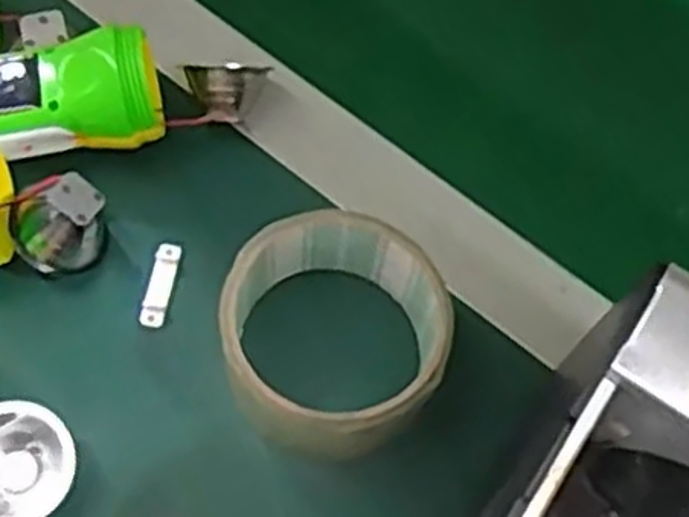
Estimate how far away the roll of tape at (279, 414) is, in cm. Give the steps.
Opposite edges: (332, 207), (332, 459)
Actual size ≈ 9.9 cm
Size in the image = 459 − 207 = 252 px
Focal length ≈ 1000 px
Distance = focal length × actual size / size in the image = 1000 × 9.9 / 252 = 39.3 cm
